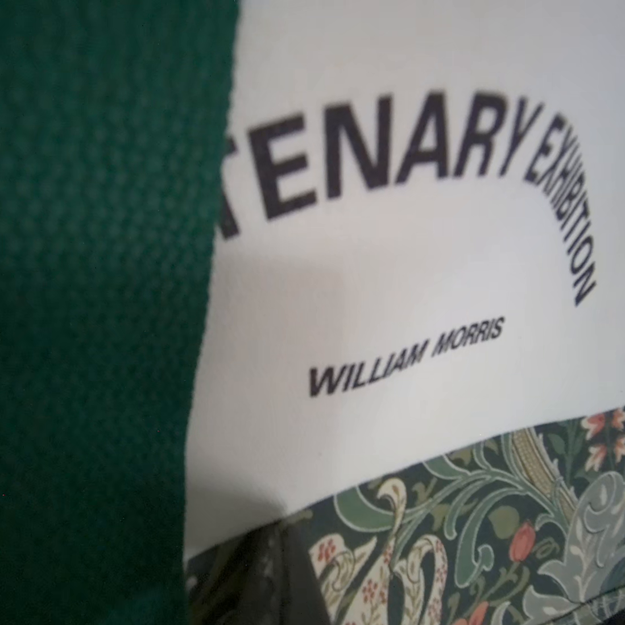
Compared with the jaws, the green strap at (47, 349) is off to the left.
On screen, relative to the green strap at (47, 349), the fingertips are lower.
